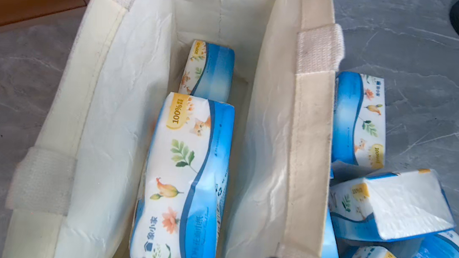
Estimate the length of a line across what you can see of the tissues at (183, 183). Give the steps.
True size: about 6.8 cm
Endpoints: (145, 177), (225, 191)
Apparent size = sqrt((225 - 145)^2 + (191 - 177)^2) = 81 px
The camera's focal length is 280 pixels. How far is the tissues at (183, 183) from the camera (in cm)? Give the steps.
Distance from the camera = focal length * true size / apparent size = 280 * 6.8 / 81 = 23.5 cm
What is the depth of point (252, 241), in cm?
22.8
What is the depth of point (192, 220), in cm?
22.3
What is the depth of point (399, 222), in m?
0.319
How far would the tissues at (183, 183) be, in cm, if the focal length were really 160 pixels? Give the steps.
Distance from the camera = focal length * true size / apparent size = 160 * 6.8 / 81 = 13.4 cm
